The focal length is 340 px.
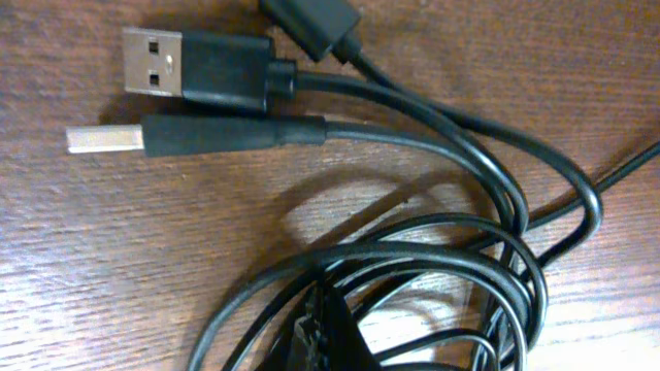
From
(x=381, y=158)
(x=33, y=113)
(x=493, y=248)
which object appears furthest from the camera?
(x=493, y=248)

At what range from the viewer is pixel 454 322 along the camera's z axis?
12.1 centimetres

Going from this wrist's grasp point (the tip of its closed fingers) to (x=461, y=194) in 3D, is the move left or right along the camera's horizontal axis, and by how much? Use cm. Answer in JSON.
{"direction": "right", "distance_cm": 4.2}

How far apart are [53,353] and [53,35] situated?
0.252 feet

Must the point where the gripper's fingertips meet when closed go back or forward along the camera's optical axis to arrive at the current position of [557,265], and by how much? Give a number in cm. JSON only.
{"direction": "forward", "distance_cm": 3.2}

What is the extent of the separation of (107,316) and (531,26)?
0.456ft

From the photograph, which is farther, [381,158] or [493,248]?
[493,248]

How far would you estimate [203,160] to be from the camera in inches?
3.16

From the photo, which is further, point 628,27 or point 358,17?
point 628,27

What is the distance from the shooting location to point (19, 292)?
0.256ft

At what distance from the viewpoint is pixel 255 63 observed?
67 mm

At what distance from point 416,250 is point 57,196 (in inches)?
3.43

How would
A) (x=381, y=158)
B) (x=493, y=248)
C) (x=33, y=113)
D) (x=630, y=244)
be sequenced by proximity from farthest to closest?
(x=630, y=244)
(x=493, y=248)
(x=381, y=158)
(x=33, y=113)

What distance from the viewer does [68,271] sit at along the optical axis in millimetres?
79

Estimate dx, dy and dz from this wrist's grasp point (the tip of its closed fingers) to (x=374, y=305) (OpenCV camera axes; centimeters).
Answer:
(1.5, 0.4, 1.0)

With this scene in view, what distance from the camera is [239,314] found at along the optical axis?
0.315ft

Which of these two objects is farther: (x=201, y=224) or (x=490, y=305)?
(x=490, y=305)

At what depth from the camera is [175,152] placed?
7.1cm

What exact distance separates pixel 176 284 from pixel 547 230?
0.12m

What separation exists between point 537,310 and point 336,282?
7.1 cm

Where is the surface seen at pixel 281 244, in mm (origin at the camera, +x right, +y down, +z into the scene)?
(-14, 16, 93)

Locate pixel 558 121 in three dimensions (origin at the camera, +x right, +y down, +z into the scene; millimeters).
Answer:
(73, -21, 106)

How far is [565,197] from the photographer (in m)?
0.12

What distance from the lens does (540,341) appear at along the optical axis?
0.459ft

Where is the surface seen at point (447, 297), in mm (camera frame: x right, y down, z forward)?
(40, 39, 116)

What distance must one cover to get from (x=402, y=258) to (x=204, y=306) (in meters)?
0.06

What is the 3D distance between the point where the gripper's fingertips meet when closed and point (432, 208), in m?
0.04
